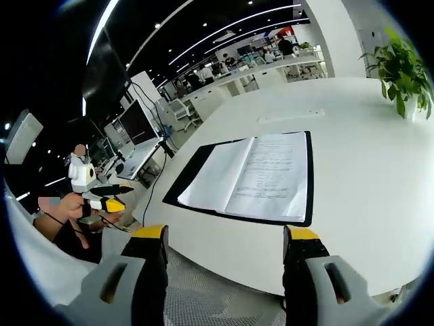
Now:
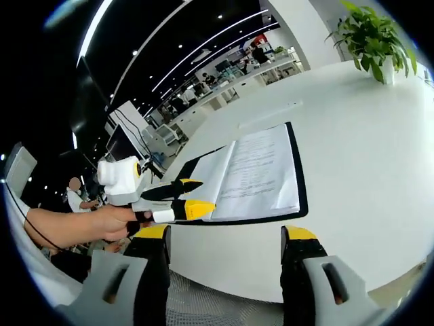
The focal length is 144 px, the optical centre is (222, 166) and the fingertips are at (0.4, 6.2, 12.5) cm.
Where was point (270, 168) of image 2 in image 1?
[286, 176]
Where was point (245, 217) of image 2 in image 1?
[258, 217]
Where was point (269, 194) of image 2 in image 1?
[282, 201]
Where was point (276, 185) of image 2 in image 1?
[289, 194]
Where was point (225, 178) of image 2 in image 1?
[242, 175]
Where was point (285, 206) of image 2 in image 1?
[294, 216]
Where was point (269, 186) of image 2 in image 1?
[283, 193]
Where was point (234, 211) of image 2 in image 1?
[248, 210]
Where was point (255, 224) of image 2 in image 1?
[264, 224]
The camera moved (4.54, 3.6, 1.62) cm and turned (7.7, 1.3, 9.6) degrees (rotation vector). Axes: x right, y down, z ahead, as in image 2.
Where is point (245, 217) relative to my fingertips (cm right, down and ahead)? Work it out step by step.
In image 1: (258, 217)
Lens distortion: too large to triangulate
Depth ≈ 25.3 cm
Right of the camera ≈ 4.3 cm
Down from the camera ≈ 9.6 cm
Offset = (right, down, depth) - fingertips = (4.3, 9.6, 25.3) - (0.4, 6.2, 12.5) = (3.9, 3.4, 12.8) cm
Would the fingertips close on that exact spot? no
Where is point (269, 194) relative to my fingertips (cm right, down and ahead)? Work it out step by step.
In image 1: (282, 201)
Lens distortion: too large to triangulate
Depth ≈ 25.3 cm
Right of the camera ≈ 8.7 cm
Down from the camera ≈ 5.2 cm
Offset = (right, down, depth) - fingertips = (8.7, 5.2, 25.3) - (0.4, 6.2, 12.5) = (8.3, -1.0, 12.8) cm
Would the fingertips close on that exact spot? no
